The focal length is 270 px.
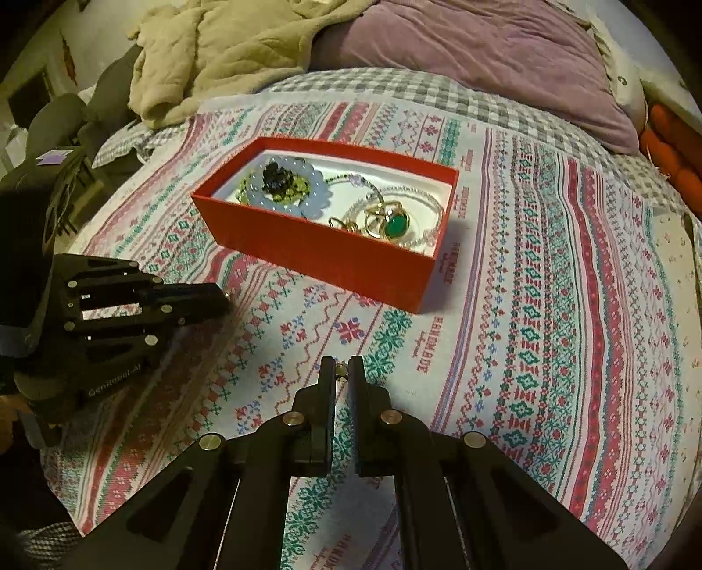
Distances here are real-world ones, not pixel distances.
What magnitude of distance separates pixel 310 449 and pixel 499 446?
4.85 inches

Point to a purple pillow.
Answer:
(482, 57)

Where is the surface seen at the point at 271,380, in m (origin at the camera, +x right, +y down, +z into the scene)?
(-0.045, 0.053, 0.160)

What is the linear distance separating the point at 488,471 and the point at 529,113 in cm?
51.8

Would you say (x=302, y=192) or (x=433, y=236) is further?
(x=302, y=192)

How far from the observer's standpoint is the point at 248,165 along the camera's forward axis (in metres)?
0.218

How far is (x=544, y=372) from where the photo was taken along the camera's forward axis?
14.0cm

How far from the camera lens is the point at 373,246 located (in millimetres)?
144

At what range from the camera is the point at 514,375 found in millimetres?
143

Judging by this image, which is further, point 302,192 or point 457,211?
point 457,211

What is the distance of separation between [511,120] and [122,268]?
19.44 inches

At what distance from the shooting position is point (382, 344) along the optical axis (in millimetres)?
168

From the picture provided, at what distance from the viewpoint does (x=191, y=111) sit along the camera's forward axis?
1.395ft

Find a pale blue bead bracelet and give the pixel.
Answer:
(285, 193)

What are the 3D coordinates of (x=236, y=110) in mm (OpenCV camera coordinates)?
(-191, -331, 368)

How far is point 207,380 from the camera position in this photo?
0.160 metres

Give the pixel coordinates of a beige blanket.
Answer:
(210, 57)

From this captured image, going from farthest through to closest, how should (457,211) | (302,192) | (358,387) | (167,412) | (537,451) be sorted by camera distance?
(457,211), (302,192), (167,412), (537,451), (358,387)

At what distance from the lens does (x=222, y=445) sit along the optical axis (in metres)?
0.061

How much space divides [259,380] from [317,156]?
7.38 inches

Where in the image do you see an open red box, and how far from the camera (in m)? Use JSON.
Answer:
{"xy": [324, 250], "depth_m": 0.166}

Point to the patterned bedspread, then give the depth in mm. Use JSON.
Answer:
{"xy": [548, 307], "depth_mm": 167}

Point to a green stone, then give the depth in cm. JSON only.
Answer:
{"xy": [395, 226], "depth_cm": 16.2}
